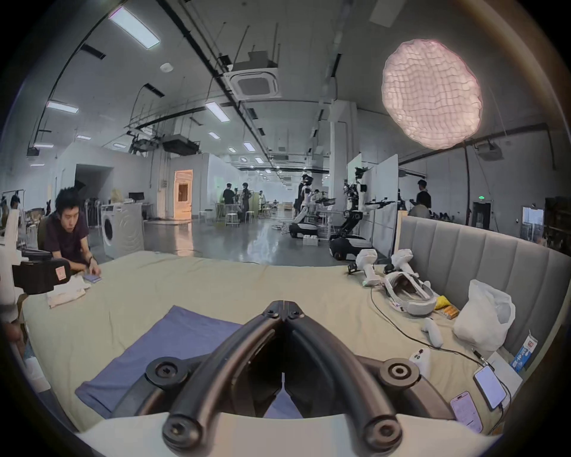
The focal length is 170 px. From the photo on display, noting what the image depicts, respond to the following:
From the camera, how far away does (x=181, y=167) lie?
6309 millimetres

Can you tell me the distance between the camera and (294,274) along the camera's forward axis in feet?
3.034

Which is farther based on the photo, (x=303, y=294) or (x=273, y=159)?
(x=273, y=159)

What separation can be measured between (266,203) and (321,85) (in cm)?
490.5

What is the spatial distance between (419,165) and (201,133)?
10.265 m

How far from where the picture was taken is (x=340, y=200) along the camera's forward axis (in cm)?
556.5

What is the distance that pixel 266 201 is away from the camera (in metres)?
6.973

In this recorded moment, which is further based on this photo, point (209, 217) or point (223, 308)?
point (209, 217)

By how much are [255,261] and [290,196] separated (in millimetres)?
4938

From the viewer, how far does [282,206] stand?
678.0 centimetres

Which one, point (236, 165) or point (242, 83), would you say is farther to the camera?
point (236, 165)

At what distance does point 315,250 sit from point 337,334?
281.9 cm

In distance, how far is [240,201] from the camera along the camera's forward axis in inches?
255.37

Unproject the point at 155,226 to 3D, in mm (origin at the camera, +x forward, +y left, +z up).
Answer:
(4767, 4531, 66)

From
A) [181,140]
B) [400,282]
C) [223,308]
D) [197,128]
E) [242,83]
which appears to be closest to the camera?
[223,308]

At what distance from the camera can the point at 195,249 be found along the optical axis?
9.460 ft

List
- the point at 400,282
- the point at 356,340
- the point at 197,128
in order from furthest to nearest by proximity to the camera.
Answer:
the point at 197,128 > the point at 400,282 > the point at 356,340

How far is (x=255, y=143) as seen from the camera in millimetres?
6964

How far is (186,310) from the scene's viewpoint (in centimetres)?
49.7

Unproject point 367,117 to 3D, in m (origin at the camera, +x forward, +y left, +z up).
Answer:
(5.393, -3.344, 4.546)

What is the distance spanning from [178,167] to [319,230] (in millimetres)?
6608

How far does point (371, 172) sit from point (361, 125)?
383.2cm

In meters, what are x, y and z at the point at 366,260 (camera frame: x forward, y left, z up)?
(0.820, -0.429, -0.170)
